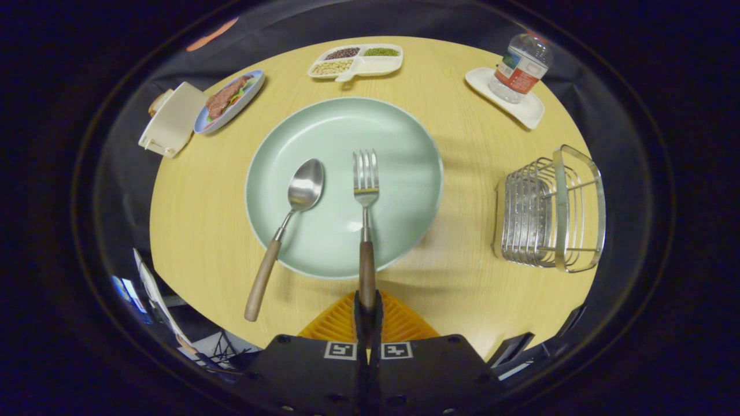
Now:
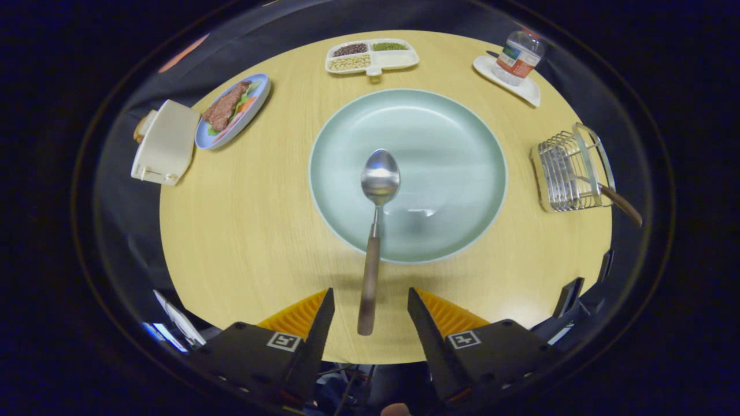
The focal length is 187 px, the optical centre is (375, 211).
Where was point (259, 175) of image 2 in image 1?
[227, 166]
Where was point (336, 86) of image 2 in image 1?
[311, 90]
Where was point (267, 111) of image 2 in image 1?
[252, 107]
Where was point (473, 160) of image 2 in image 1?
[411, 181]
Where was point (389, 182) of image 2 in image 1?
[309, 193]
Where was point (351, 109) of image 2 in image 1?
[304, 116]
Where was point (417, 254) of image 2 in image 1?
[319, 267]
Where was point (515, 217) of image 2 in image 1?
[449, 253]
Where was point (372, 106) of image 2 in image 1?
[325, 114]
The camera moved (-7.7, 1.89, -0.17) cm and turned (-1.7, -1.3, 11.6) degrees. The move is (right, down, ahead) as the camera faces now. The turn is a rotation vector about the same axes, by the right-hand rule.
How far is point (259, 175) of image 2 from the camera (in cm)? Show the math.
Match in image 1: (227, 166)
Lens distortion: too large to triangulate
Estimated depth: about 21.8 cm
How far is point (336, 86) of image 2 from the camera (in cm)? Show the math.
Match in image 1: (311, 90)
Lens distortion: too large to triangulate
Estimated depth: about 22.1 cm
